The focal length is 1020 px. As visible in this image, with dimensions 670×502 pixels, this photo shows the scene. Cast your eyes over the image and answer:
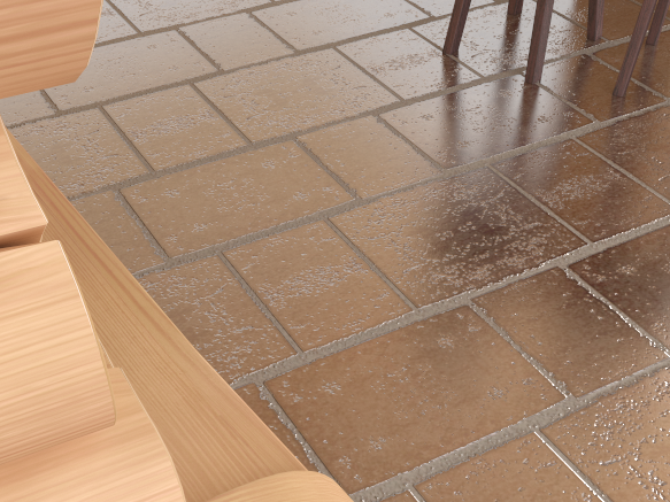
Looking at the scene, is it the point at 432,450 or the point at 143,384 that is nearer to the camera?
the point at 143,384

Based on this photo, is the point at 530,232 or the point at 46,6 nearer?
the point at 46,6

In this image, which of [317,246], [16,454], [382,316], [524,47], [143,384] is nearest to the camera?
[16,454]

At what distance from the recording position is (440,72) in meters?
3.25

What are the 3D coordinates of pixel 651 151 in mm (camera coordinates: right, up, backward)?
(876, 278, -2909)

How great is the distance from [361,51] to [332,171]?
0.73 m

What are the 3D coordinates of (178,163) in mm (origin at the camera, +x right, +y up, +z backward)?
(-431, 241, -2787)

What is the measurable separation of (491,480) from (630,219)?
97cm

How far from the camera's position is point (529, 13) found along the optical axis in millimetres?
3616

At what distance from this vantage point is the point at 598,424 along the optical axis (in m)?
2.08

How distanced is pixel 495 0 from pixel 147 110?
141cm

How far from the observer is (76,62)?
633 millimetres

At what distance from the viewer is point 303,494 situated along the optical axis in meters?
1.60

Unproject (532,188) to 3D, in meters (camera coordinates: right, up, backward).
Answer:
(0.52, 0.16, -2.74)

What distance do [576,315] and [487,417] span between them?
399 millimetres

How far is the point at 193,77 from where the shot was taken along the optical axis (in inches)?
125

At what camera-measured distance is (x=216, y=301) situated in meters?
2.33

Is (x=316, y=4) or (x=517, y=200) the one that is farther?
(x=316, y=4)

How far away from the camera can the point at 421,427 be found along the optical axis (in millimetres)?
2047

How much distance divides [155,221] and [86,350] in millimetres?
1878

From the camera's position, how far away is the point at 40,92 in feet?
10.1

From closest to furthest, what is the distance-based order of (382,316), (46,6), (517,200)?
1. (46,6)
2. (382,316)
3. (517,200)

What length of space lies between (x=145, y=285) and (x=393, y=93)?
44.7 inches
